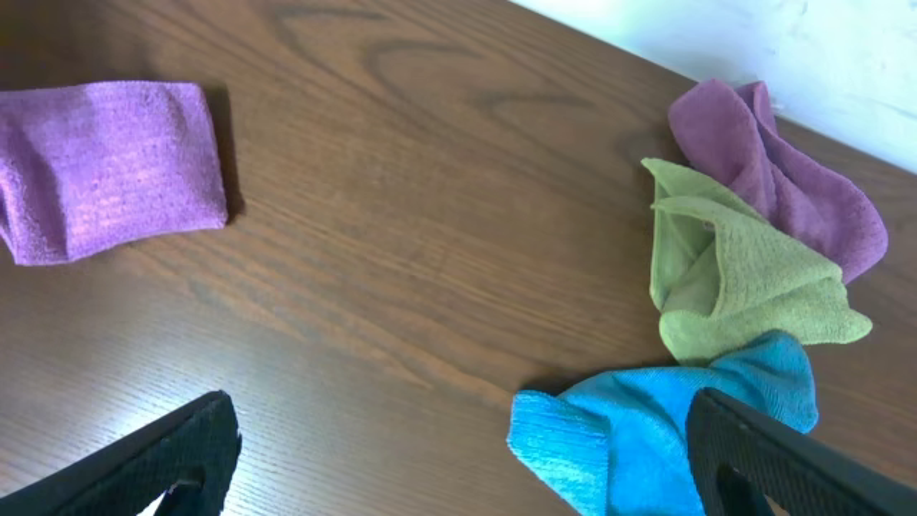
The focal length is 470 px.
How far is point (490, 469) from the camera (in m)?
0.37
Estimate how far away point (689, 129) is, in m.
0.41
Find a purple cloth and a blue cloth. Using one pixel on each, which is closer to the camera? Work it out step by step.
Purple cloth: pixel (810, 201), depth ≈ 39.4 cm
Blue cloth: pixel (596, 437), depth ≈ 32.6 cm
Compare the depths: 32.6 < 39.4
Answer: blue cloth
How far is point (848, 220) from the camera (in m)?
0.39
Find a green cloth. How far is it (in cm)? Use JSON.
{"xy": [742, 284], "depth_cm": 32.1}
